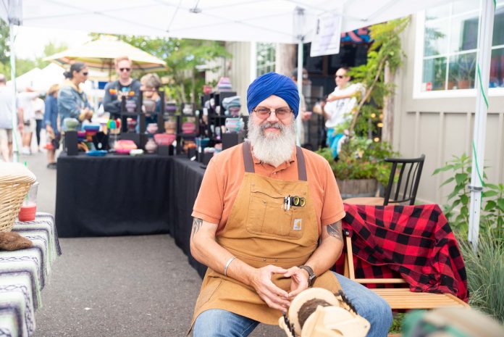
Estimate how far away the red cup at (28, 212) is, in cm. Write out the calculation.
Opposite edges: (18, 213), (36, 213)
Real size ≈ 8.1 cm
Apparent size = 36 - 18 = 18 px
Focal length ≈ 510 px
Distance = focal length * real size / apparent size = 510 * 8.1 / 18 = 229.5 cm
